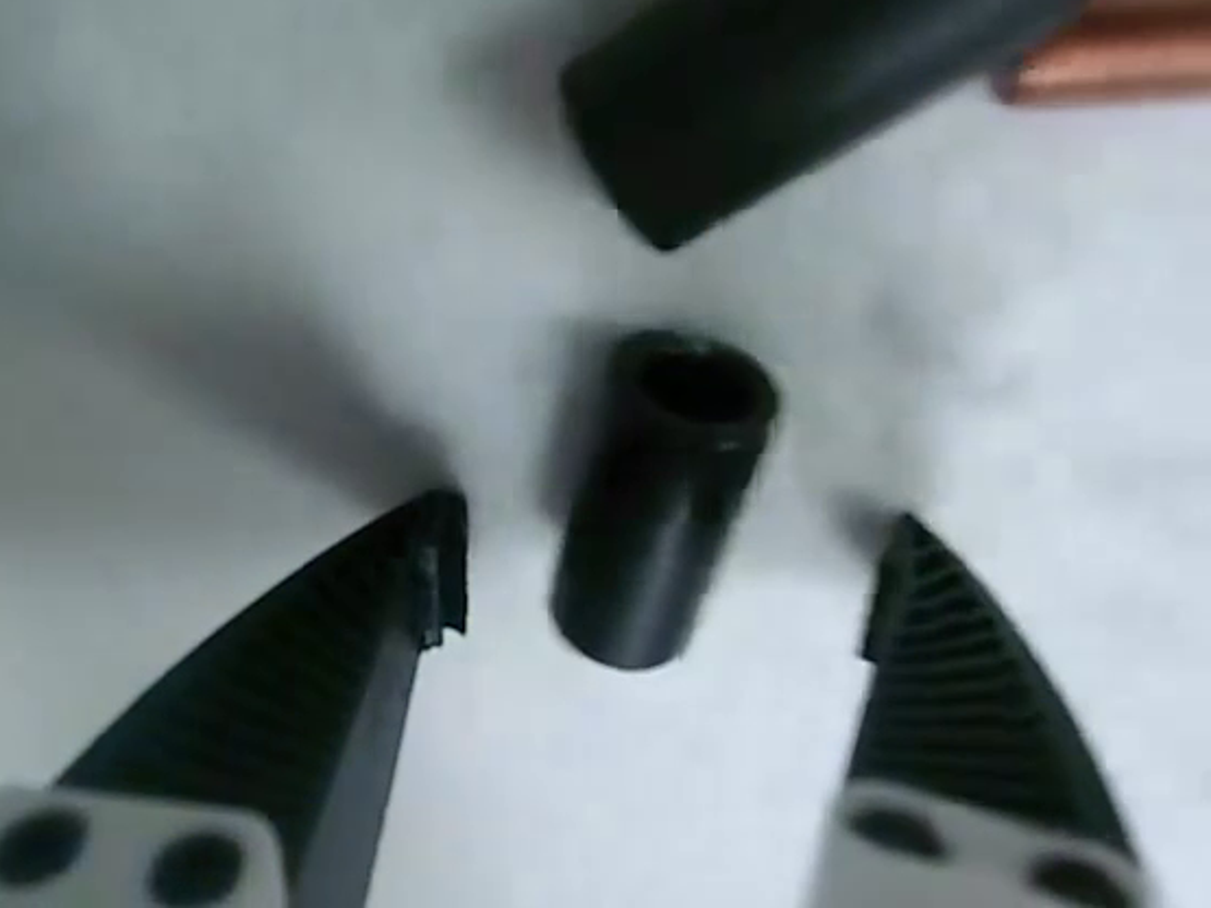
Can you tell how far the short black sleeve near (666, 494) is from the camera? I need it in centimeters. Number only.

9.4

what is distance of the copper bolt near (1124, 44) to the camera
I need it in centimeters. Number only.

7.1

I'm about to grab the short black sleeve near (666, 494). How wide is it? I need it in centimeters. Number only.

1.6

